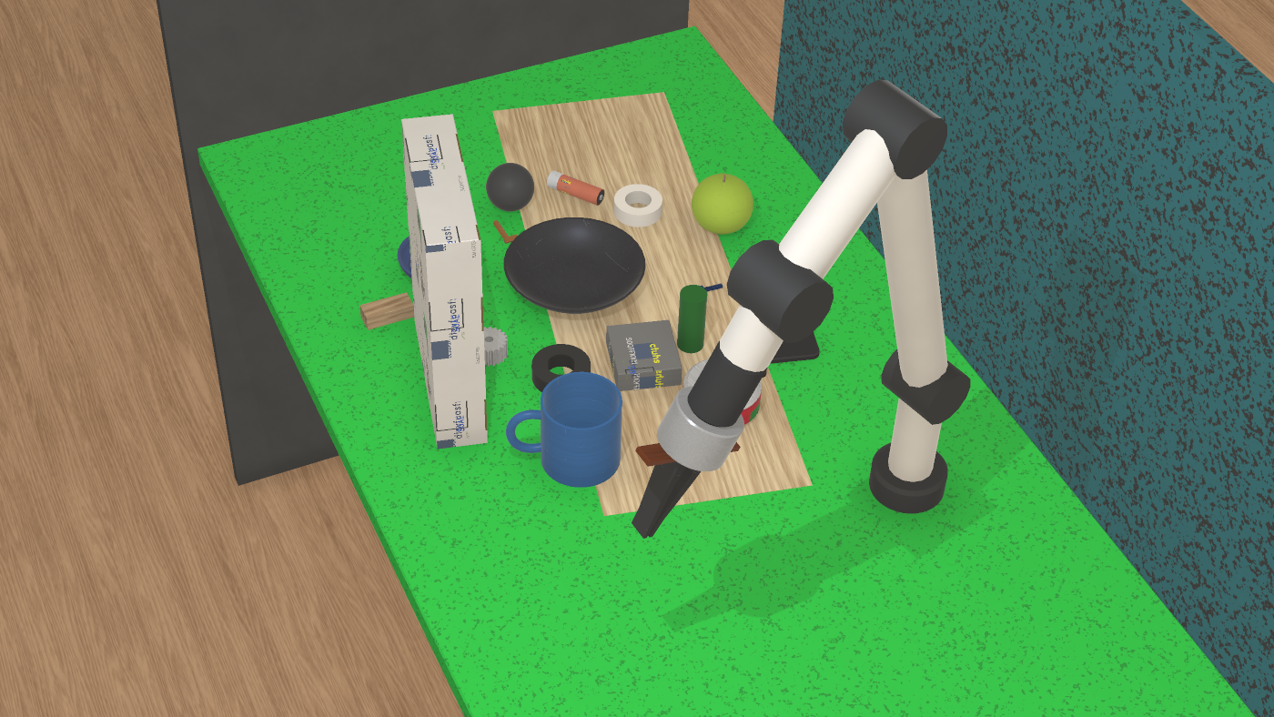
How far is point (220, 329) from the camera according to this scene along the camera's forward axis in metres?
2.78

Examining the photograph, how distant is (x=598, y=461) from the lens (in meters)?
2.10

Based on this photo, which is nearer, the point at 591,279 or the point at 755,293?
the point at 755,293

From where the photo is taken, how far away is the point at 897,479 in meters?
2.10

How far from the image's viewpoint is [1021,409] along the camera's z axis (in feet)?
8.17

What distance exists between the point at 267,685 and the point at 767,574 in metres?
0.97

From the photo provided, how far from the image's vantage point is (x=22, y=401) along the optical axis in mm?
3112

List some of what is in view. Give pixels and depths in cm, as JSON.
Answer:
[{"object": "block", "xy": [387, 310], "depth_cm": 228.2}]

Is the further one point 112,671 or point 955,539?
point 112,671

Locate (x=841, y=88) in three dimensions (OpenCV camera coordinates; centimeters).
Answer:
(27.4, -36.1, 270.0)

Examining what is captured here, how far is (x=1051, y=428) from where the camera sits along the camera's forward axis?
7.989ft

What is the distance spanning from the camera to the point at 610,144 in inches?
100.00

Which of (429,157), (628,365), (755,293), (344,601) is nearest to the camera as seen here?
(755,293)

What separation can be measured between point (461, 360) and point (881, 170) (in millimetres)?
565

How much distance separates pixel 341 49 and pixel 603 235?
452 millimetres

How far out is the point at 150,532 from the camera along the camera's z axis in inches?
115.41

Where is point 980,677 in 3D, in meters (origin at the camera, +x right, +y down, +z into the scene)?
(0.334, 0.310, 1.962)

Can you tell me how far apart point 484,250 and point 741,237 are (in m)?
0.31
